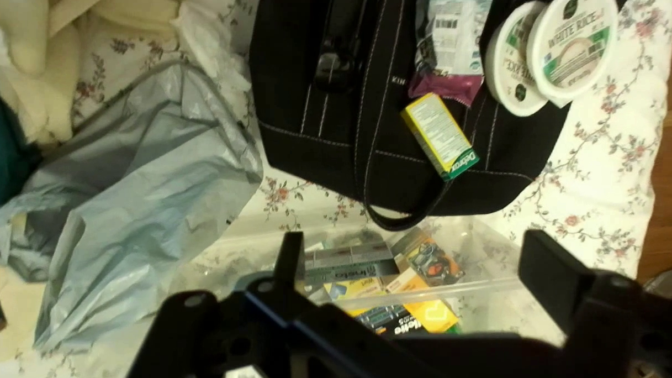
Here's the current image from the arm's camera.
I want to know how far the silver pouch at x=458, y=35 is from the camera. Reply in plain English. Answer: It's roughly 45.6 cm from the lens.
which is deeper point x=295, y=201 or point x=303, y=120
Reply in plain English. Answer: My answer is point x=295, y=201.
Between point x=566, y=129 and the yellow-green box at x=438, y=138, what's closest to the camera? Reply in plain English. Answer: The yellow-green box at x=438, y=138 is closer.
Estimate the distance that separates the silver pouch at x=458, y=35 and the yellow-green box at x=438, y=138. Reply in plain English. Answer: That's roughly 11.7 cm.
